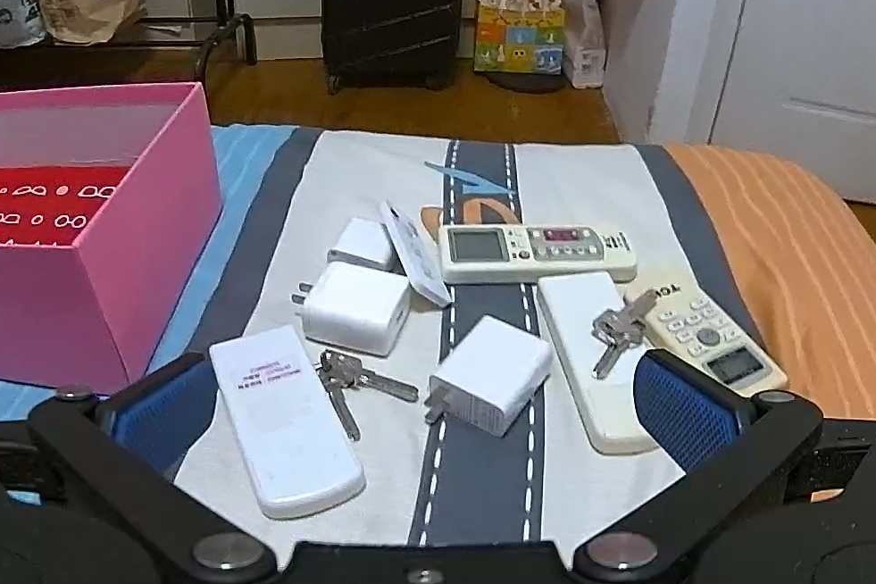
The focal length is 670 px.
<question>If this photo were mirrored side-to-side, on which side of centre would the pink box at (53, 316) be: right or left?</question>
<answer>right</answer>
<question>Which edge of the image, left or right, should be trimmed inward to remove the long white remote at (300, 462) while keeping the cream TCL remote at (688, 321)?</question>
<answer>left</answer>
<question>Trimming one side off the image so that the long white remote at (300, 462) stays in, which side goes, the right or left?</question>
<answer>right</answer>
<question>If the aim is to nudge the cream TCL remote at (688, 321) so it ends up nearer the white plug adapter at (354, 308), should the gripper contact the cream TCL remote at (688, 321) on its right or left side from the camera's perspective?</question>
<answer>right</answer>
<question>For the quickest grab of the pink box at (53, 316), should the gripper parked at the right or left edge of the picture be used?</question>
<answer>left</answer>
